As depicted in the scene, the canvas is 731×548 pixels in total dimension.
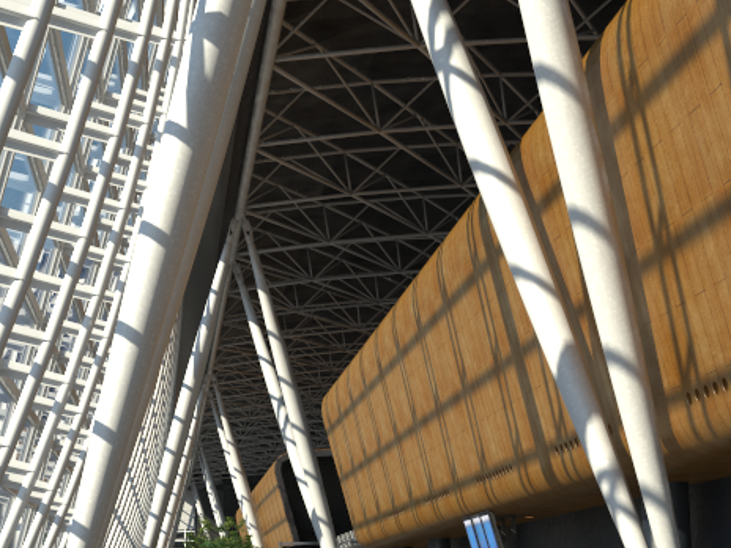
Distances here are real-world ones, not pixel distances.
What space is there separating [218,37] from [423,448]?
1704cm

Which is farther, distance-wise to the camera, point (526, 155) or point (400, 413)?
point (400, 413)

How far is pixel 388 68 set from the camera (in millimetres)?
43059

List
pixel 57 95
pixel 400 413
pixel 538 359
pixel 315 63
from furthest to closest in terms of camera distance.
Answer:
pixel 315 63, pixel 400 413, pixel 538 359, pixel 57 95

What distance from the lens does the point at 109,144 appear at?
14677 millimetres

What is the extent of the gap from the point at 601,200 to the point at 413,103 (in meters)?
30.3

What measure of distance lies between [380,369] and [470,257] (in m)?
10.6

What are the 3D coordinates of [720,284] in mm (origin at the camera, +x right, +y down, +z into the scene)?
(3761, 101, 14577)

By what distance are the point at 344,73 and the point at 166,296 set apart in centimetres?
2786

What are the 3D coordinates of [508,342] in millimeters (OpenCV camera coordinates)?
(2347, 1125, 22790)

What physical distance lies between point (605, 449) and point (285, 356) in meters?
30.5

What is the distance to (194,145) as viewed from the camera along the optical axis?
15783 millimetres

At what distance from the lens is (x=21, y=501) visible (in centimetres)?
1632

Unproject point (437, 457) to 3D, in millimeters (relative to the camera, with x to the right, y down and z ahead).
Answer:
(1560, 3999, 30086)

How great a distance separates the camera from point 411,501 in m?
34.1

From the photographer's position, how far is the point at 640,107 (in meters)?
15.7

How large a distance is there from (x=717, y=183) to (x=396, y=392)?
757 inches

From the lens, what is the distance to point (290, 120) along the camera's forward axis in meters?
46.3

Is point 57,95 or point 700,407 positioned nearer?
point 700,407

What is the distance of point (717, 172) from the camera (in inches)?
556

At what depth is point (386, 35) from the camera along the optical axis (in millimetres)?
40509

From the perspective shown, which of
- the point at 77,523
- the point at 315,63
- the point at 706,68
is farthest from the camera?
the point at 315,63
